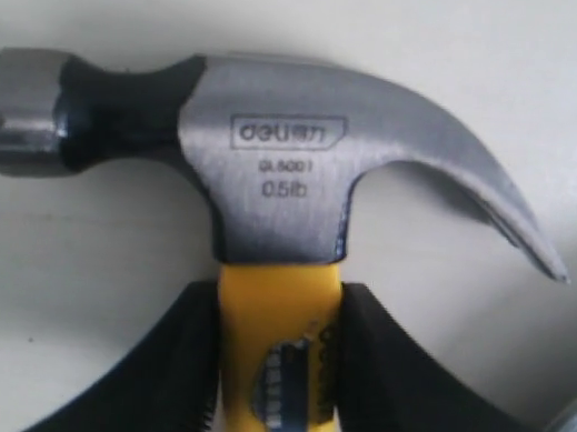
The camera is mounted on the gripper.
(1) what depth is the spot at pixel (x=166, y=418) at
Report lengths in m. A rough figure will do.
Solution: 0.07 m
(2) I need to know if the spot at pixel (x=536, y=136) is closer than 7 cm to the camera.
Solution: no
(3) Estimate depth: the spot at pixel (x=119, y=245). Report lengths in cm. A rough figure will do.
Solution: 12 cm
